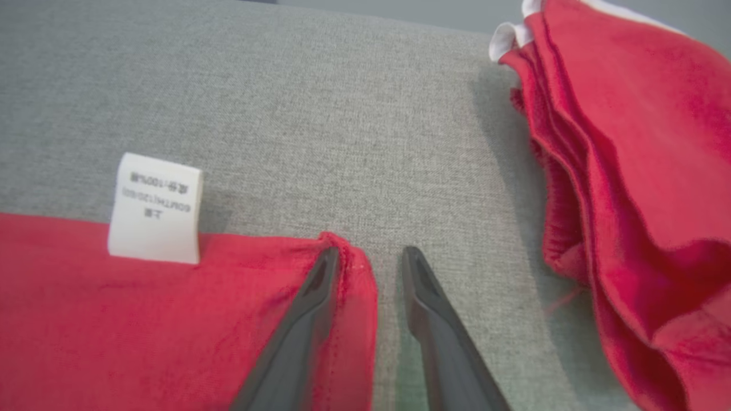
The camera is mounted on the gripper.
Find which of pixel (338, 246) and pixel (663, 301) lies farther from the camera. pixel (338, 246)
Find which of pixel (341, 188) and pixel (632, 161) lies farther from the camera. pixel (341, 188)
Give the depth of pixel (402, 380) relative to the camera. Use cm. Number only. 8.8
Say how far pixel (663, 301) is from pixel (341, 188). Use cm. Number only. 10.2
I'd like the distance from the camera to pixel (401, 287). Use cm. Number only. 9.9
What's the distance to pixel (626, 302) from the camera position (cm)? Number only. 7.3
